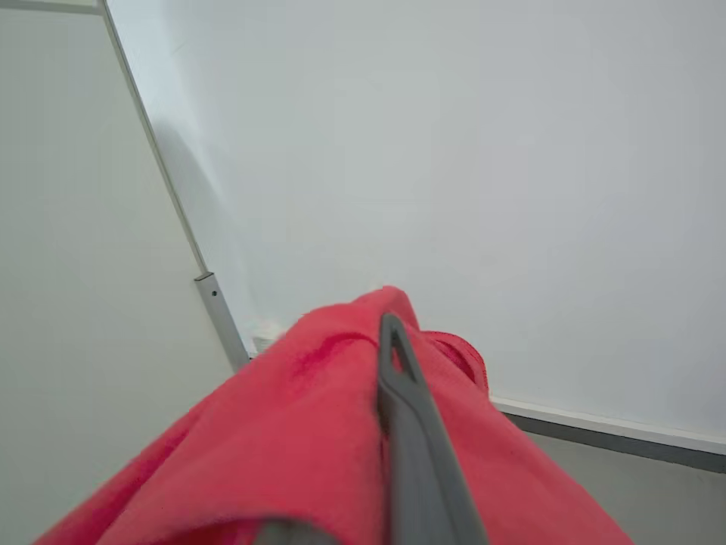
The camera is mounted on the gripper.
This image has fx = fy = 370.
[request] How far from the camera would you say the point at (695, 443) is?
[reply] 0.533 metres.
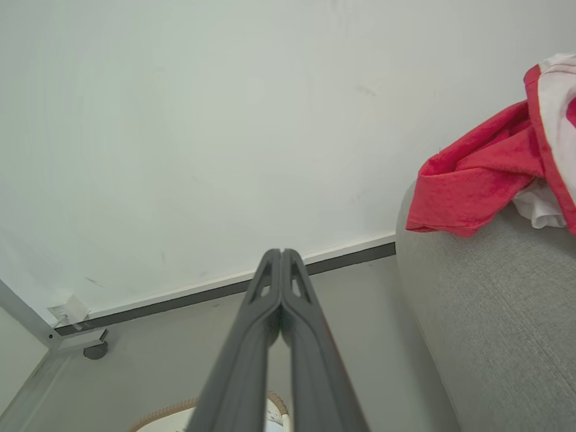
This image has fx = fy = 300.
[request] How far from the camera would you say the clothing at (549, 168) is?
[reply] 0.217 metres.
